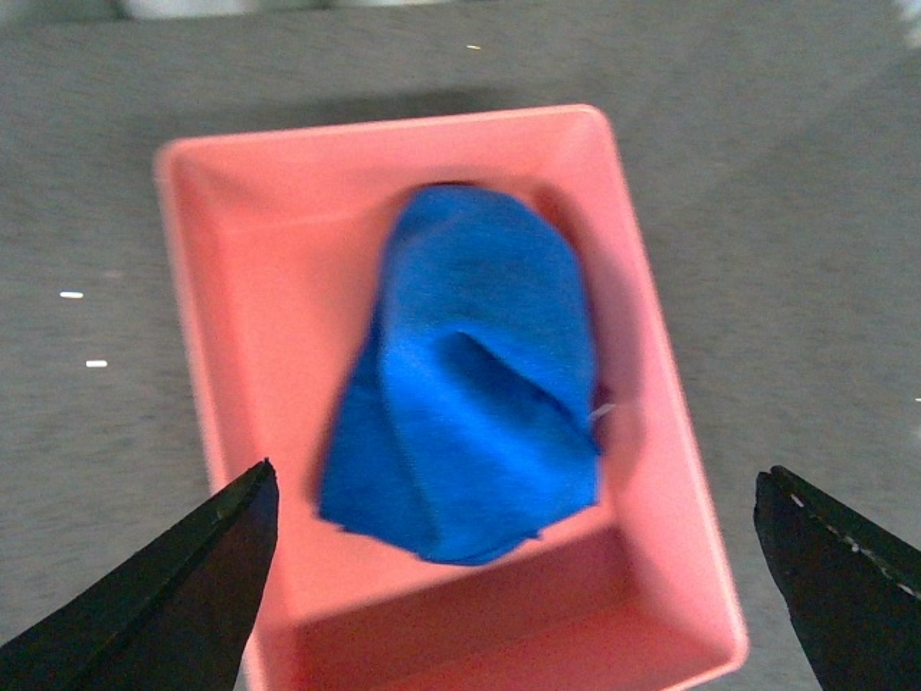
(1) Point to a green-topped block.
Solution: I don't see a green-topped block.
(2) Tell me if the blue towel would slide into a 14 inches opening without touching the sides. Return a boolean.
Solution: true
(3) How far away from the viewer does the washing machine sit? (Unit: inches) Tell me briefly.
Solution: I can't see the washing machine here.
